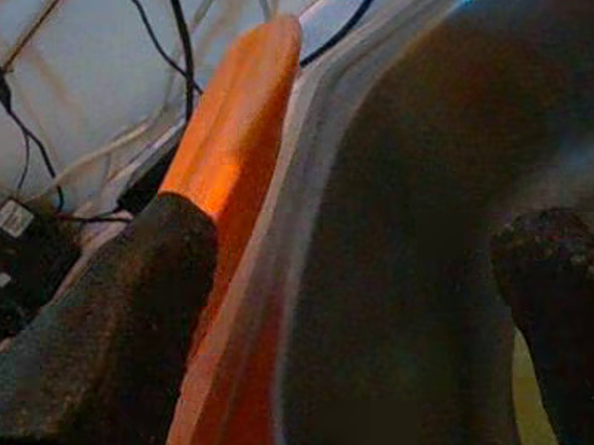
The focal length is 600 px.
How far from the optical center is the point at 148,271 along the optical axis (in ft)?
0.258

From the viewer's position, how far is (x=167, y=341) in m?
0.083

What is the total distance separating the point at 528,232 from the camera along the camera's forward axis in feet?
0.312

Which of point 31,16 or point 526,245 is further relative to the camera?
point 31,16

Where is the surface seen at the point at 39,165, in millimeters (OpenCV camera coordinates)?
(-307, -69, 714)

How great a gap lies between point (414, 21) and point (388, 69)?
0.142 ft

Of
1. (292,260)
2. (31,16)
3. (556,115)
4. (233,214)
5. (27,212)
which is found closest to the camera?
(233,214)

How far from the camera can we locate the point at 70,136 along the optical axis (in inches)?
26.30

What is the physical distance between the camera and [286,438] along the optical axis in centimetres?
22.9

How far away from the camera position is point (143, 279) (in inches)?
3.03

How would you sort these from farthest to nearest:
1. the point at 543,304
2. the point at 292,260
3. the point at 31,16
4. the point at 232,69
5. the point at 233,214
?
1. the point at 31,16
2. the point at 292,260
3. the point at 232,69
4. the point at 233,214
5. the point at 543,304

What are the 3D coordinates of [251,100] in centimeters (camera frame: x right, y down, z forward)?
(-1.5, -4.0, 19.5)

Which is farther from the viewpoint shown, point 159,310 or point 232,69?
point 232,69

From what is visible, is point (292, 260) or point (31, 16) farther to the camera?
point (31, 16)

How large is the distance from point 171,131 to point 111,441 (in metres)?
0.580

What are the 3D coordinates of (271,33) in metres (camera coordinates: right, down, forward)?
(-0.010, -0.073, 0.225)

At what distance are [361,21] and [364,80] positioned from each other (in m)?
0.107

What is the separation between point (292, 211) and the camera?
351 mm

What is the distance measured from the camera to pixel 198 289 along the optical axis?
97mm

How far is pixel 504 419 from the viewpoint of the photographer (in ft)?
1.148

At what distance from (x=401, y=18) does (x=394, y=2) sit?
41mm

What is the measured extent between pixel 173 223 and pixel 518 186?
391 mm
